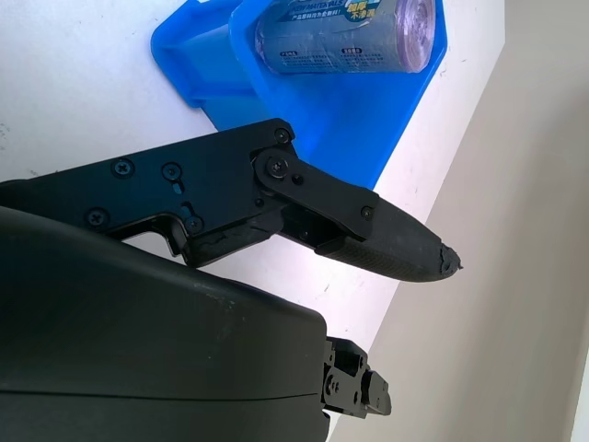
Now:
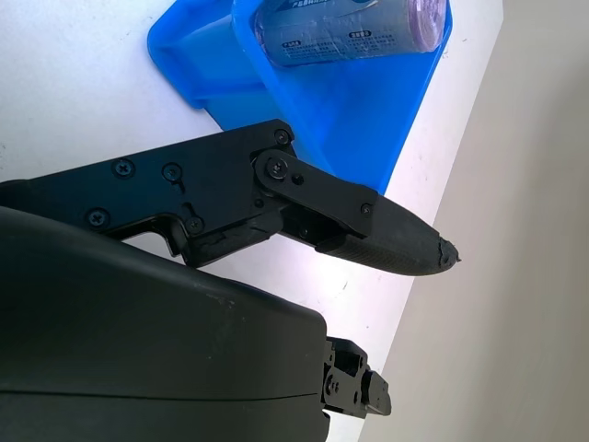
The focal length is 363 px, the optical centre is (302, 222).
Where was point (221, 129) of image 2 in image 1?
[216, 128]
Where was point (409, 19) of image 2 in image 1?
[397, 42]
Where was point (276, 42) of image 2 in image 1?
[275, 51]
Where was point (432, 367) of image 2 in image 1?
[408, 375]
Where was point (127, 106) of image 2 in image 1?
[127, 100]
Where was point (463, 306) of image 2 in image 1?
[443, 317]
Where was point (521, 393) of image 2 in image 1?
[492, 406]
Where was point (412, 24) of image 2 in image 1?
[399, 46]
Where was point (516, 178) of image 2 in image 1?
[505, 197]
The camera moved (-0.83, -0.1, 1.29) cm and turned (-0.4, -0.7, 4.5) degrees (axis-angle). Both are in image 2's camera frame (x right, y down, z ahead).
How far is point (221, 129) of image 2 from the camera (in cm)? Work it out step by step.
In image 1: (216, 128)
Lens distortion: small
Corrected for the turn = (216, 128) rotated by (0.4, 0.7, -4.5) degrees = (213, 132)
Parallax in x = 213 - 221 = -8 px, too small to triangulate
Depth ≈ 24.1 cm
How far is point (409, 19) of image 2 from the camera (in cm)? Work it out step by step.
In image 1: (397, 42)
Lens distortion: small
Corrected for the turn = (397, 42) rotated by (0.4, 0.7, -4.5) degrees = (387, 31)
Parallax in x = 387 - 409 = -22 px
Pixels from centre = 387 - 302 = 85 px
Depth = (focal length · move right - pixels from centre · move ahead) / parallax = (363 · (-0.83) - 85 · 1.29) / (-22) = (-301.29 - 109.65) / (-22) = -410.94 / (-22) = 18.7 cm
